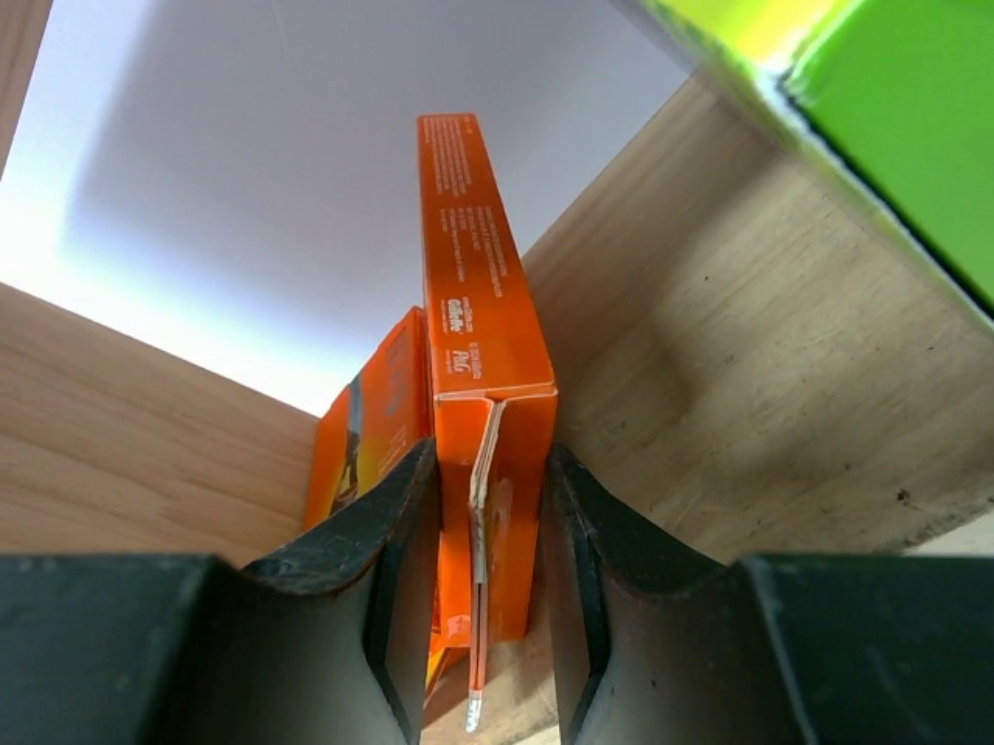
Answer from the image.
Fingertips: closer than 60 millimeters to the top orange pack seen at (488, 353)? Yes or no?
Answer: yes
